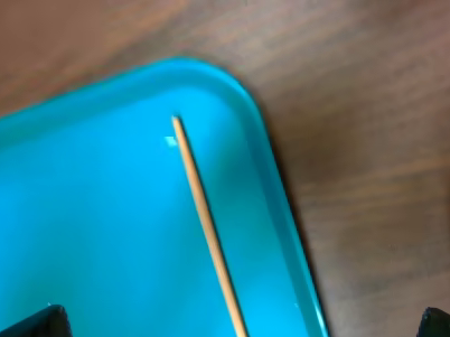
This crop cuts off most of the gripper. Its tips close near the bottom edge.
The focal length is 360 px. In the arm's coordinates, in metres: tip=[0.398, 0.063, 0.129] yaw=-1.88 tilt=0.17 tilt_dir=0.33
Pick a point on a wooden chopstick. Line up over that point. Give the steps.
Wooden chopstick: at (191, 171)
Going straight down, the gripper lands at: (265, 188)
Gap right in the picture ≈ -0.046 m
Gap up in the picture ≈ 0.008 m
Picture right, in the arm's axes = (cos(yaw), sin(yaw)) = (cos(-1.88), sin(-1.88)) = (-0.304, -0.953)
Picture up, in the arm's axes = (-sin(yaw), cos(yaw)) = (0.953, -0.304)
Move = gap right × picture right + gap up × picture up = -0.046 × (-0.304, -0.953) + 0.008 × (0.953, -0.304) = (0.022, 0.041) m
New position = tip + move = (0.398, 0.063) + (0.022, 0.041) = (0.420, 0.104) m
Length of the move = √(0.022² + 0.041²) = 0.047 m
Lined up before moving (within 0.02 m)? 0.047 ≥ 0.02, so no
